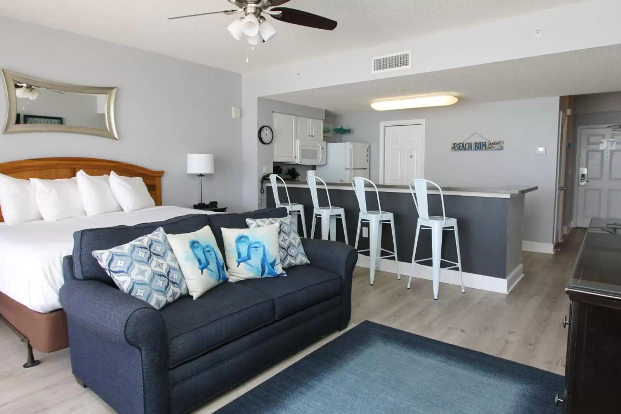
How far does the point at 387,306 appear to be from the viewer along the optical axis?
3445mm

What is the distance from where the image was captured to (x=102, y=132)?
168 inches

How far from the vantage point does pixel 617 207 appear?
6695 millimetres

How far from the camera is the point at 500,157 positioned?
573cm

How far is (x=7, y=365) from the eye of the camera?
8.33ft

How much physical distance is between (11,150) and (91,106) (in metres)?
0.84

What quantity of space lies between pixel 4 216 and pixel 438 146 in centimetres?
549

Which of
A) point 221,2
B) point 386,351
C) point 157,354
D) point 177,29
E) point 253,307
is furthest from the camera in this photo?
point 177,29

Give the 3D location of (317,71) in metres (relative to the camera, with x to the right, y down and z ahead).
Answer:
(0.09, -1.61, 4.70)

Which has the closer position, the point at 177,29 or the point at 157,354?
the point at 157,354

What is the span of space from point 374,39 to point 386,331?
2790mm

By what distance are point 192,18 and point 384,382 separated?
323 centimetres

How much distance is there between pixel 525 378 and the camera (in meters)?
2.27

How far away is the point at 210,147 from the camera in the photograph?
531 cm

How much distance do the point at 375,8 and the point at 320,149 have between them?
139 inches

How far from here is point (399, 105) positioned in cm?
537

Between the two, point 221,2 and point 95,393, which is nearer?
point 95,393

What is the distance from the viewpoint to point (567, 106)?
5.75 metres

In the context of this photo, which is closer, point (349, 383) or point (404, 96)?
point (349, 383)

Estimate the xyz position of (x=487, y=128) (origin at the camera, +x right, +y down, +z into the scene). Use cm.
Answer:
(264, -117, 578)

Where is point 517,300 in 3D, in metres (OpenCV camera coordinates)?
(1.91, 0.86, 3.61)

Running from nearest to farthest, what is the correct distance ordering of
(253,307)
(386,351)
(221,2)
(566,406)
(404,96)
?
1. (566,406)
2. (253,307)
3. (386,351)
4. (221,2)
5. (404,96)

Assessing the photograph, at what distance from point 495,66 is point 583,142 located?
179 inches
